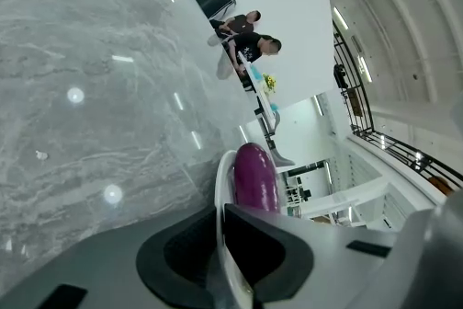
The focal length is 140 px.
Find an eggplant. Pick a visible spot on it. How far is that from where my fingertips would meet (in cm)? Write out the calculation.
Where the fingertips would meet: at (228, 201), depth: about 11.0 cm
Eggplant: at (254, 175), depth: about 13.5 cm
Forward = object depth - fingertip depth = 13.5 - 11.0 = 2.5 cm
Right of the fingertips: about 2.8 cm
Down from the fingertips: about -1.6 cm
Distance = sqrt(forward^2 + right^2 + down^2) = sqrt(2.5^2 + 2.8^2 + (-1.6)^2) = 4.1 cm
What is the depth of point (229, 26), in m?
2.226
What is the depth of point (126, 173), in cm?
7.1
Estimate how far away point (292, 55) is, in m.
2.366
